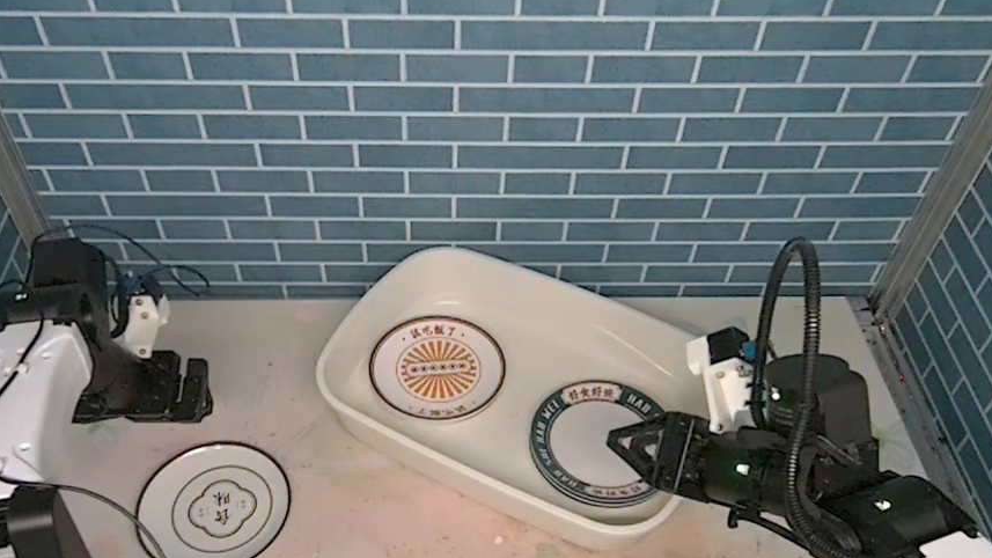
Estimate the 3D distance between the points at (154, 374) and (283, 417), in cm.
29.1
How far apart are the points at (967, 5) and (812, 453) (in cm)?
66.1
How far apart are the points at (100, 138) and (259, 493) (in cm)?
48.5
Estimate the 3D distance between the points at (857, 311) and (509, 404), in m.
0.56
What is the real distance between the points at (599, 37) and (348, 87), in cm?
29.4
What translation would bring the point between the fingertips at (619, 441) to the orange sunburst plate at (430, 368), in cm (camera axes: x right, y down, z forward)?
-18.2, -7.1, 35.3
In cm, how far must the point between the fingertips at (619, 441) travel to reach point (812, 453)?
21.9
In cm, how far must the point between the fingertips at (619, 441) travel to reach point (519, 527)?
25.5
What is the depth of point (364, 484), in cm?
104.0
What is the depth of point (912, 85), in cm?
101.3
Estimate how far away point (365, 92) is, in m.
1.01
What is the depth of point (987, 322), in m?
1.05
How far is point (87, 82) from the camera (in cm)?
100.3
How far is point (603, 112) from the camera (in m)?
1.03
